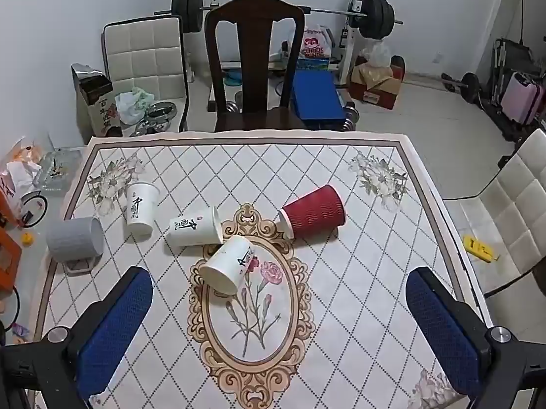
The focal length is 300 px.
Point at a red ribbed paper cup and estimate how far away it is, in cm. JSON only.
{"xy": [315, 213], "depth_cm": 54.7}
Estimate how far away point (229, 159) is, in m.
0.71
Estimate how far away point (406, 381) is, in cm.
39.8
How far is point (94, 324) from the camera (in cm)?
7.1
